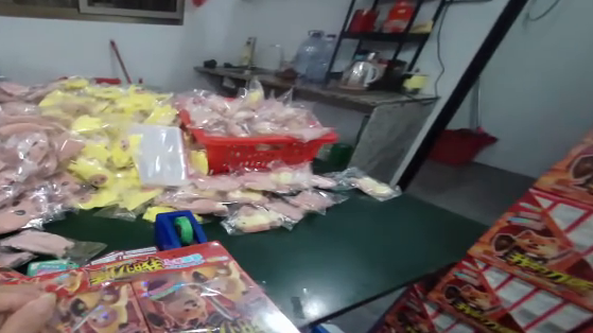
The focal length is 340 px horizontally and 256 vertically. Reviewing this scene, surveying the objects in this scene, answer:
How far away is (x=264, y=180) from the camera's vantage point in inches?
27.61

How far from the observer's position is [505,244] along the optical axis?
1.935ft

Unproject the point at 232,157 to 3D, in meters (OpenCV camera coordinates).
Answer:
(-0.142, -0.028, 0.777)

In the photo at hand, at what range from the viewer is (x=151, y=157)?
0.642 m

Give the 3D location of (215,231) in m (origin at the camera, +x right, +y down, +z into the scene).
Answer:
(-0.140, 0.156, 0.590)

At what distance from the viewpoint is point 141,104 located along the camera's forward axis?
0.880 metres

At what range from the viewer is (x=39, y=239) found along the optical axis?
16.48 inches

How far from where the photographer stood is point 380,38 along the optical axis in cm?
215.9

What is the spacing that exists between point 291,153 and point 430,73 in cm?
152.6

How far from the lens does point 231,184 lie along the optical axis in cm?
65.4

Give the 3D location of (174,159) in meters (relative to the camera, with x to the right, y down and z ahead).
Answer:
(-0.239, -0.022, 0.650)

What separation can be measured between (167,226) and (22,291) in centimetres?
30.3

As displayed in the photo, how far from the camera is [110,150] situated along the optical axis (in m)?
0.643

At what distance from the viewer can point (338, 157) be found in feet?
8.287
